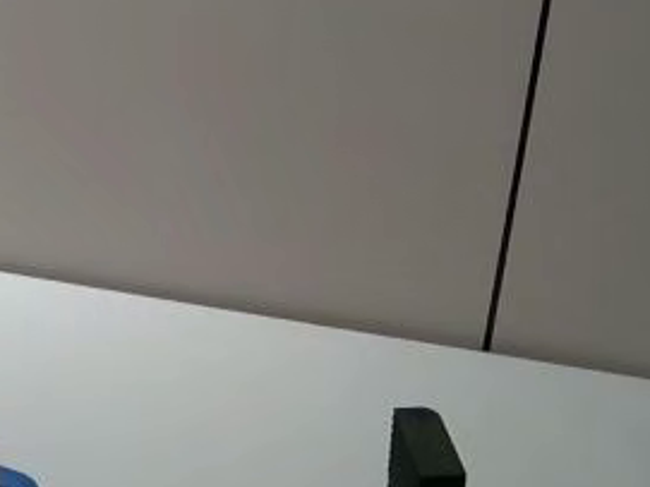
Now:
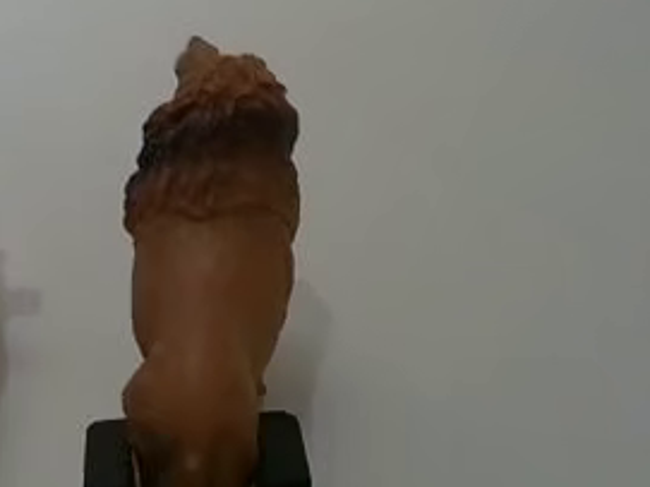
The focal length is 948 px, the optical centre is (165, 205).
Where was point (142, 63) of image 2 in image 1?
out of view
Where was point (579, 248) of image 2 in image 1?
out of view
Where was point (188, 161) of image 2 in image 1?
out of view
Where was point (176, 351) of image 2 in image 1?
out of view
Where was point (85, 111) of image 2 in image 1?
out of view
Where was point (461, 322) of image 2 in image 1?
out of view
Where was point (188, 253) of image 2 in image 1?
out of view
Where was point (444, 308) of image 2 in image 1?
out of view
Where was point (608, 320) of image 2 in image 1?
out of view
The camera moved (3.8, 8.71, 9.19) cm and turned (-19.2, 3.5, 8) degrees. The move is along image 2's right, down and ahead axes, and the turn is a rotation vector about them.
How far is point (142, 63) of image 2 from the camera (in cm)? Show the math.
In image 1: out of view, so can't triangulate
Depth ~ 30.4 cm
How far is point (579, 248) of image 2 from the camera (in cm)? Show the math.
In image 1: out of view, so can't triangulate
Depth ~ 23.5 cm
